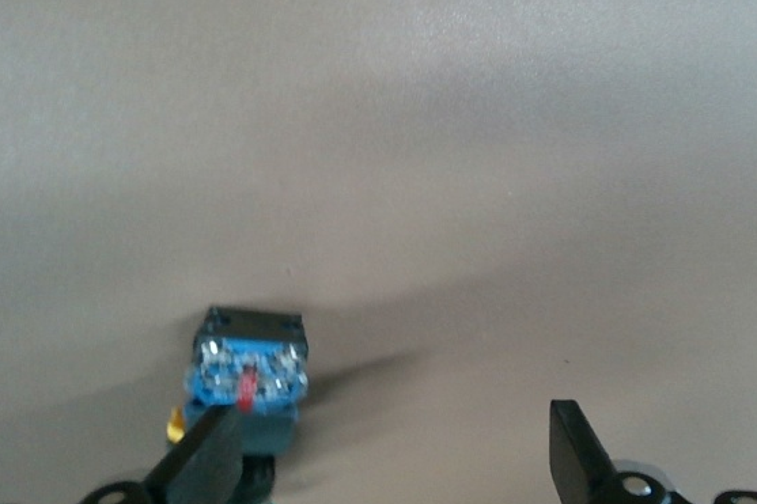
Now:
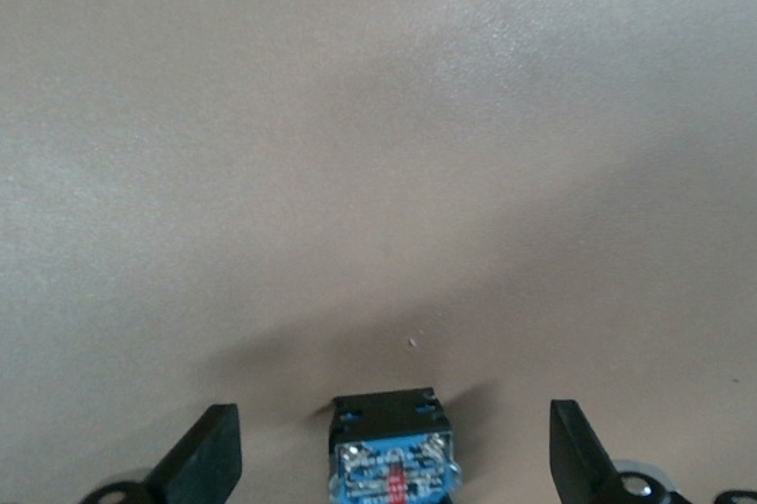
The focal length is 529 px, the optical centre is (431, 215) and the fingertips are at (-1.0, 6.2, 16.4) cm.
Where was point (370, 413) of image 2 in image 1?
[237, 321]
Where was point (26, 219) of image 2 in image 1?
out of view
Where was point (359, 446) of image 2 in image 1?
[219, 343]
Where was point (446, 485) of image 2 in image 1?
[292, 395]
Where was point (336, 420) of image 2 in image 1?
[205, 321]
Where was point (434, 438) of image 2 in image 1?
[289, 350]
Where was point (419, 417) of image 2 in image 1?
[281, 331]
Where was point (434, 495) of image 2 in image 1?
[280, 401]
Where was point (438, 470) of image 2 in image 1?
[287, 380]
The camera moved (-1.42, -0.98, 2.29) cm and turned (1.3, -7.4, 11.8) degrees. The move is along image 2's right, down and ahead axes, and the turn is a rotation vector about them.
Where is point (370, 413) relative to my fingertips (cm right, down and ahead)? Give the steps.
Match in image 1: (237, 321)
Lens distortion: small
Corrected for the turn = (237, 321) rotated by (-1.3, 7.4, -11.8) degrees = (336, 359)
Parallax in y = 359 - 413 = -54 px
Pixels from centre = 359 - 215 = 144 px
Depth = (focal length * move down - pixels from centre * move ahead) / parallax = (529 * (-0.98) - 144 * 2.29) / (-54) = (-518.42 - 329.76) / (-54) = -848.18 / (-54) = 15.7 cm
Right of the camera = (x - centre x) * depth / focal length = (370 - 431) * 15.7 / 529 = -1.8 cm
Down from the camera = (y - centre y) * depth / focal length = (413 - 215) * 15.7 / 529 = 5.9 cm
Offset = (right, down, depth) - fingertips = (-1.8, 5.9, 15.7) - (-1.0, 6.2, 16.4) = (-0.8, -0.3, -0.7) cm
Between the fingers? yes
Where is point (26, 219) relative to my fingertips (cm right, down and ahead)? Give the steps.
Match in image 1: out of view, so can't triangulate
Depth by eye ≈ 14.5 cm
Right of the camera = (x - centre x) * depth / focal length = (26 - 431) * 14.5 / 529 = -11.1 cm
Down from the camera = (y - centre y) * depth / focal length = (219 - 215) * 14.5 / 529 = 0.1 cm
Offset = (right, down, depth) - fingertips = (-11.1, 0.1, 14.5) - (-1.0, 6.2, 16.4) = (-10.1, -6.1, -1.9) cm
Between the fingers? no
